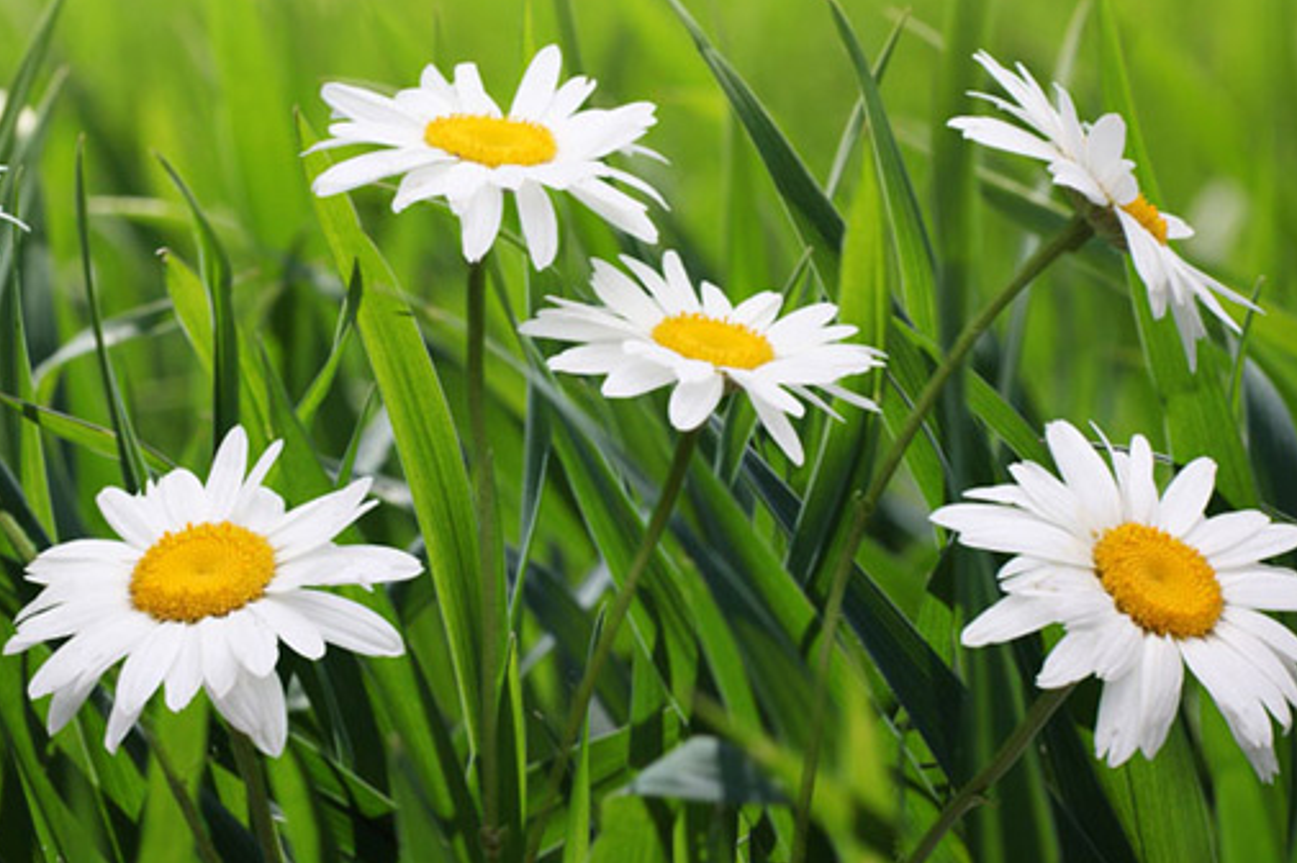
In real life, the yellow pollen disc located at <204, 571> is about 2cm long.
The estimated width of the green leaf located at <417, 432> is 1cm.
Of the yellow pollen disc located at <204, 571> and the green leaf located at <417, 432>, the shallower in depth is the yellow pollen disc.
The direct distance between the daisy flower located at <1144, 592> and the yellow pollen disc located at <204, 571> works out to 11cm.
